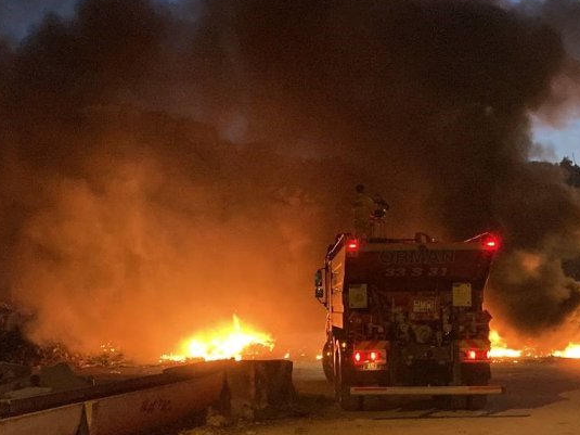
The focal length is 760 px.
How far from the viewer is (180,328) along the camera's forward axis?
23654 mm

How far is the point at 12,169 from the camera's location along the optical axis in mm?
24942

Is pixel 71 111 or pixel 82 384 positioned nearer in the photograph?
pixel 82 384

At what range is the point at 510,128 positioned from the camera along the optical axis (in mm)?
22295

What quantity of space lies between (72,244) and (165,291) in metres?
3.12

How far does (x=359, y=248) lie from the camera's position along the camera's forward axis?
36.5 feet

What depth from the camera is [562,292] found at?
2098 centimetres

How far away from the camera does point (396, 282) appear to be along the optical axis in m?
11.4

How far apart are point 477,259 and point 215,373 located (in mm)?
4167

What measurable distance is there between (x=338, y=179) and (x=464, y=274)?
14.3 metres

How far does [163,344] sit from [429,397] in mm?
12703

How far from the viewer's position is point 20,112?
2580 cm

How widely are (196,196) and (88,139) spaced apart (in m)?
3.85

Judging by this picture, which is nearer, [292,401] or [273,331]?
[292,401]

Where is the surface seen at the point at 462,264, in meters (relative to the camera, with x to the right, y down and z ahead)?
(2.56, 0.69, 11.21)

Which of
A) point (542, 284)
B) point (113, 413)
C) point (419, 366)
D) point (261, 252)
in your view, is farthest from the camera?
point (261, 252)

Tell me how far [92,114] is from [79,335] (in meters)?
7.34

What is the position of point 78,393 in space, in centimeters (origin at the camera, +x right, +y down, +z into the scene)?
(-246, 205, 905)

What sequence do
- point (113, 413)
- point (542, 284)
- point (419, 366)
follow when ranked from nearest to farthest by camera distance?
point (113, 413)
point (419, 366)
point (542, 284)

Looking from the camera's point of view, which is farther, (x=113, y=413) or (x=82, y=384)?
(x=82, y=384)

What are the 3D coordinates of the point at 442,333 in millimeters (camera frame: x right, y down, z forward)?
(2262, 1717, 11157)

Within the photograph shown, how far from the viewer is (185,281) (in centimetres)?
2419

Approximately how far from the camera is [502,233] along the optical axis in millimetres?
21218
